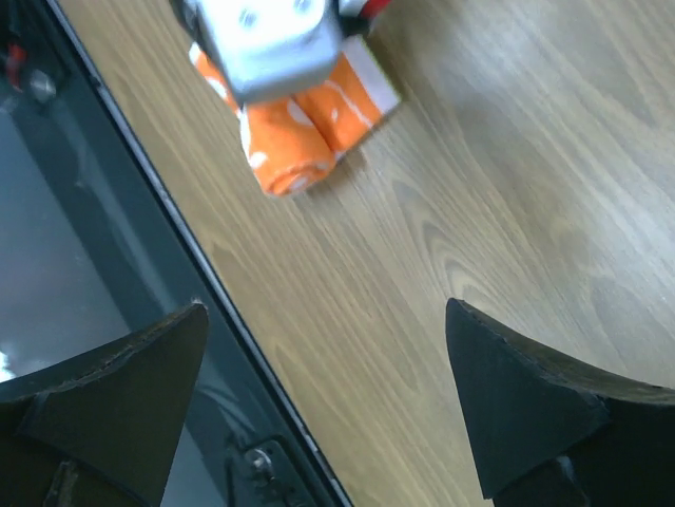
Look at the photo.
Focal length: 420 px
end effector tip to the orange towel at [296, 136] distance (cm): 16
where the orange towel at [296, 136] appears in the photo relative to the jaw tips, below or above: above
